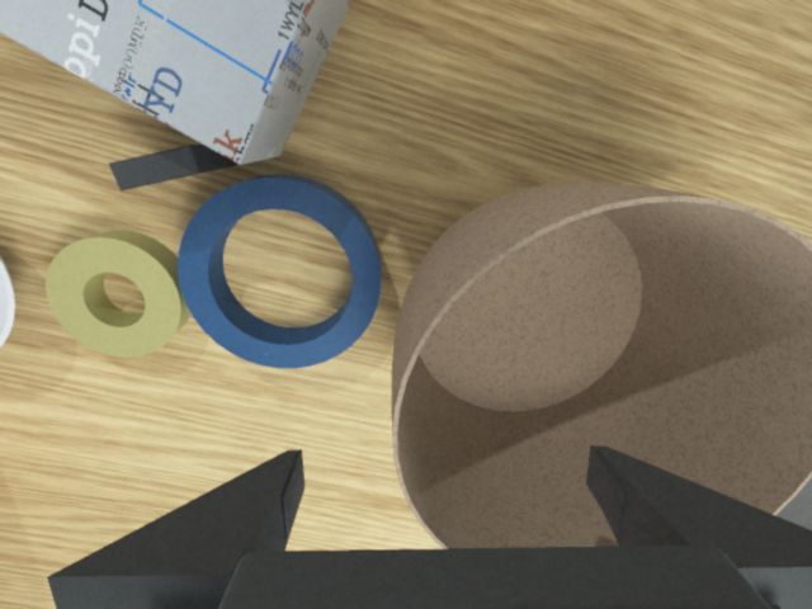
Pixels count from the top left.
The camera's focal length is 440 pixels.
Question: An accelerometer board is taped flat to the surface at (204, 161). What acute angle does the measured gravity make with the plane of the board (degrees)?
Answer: 0 deg.

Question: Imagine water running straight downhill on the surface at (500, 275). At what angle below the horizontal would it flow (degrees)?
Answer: 0 deg.

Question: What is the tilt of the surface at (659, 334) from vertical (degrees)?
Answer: 14 deg.

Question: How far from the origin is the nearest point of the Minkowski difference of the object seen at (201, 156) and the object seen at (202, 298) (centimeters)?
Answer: 0.9 centimetres.

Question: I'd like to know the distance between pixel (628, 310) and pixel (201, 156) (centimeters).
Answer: 25.3 centimetres.

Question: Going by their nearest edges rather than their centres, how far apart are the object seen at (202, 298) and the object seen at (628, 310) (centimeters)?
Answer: 1.4 centimetres.

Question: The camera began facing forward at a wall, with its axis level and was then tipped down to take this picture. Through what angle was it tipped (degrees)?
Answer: 69 deg.

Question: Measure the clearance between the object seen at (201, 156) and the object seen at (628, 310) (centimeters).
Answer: 10.3 centimetres.

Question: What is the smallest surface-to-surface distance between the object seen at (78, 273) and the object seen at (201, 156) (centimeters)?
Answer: 3.7 centimetres.

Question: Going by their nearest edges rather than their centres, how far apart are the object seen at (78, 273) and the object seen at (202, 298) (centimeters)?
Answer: 0.5 centimetres.

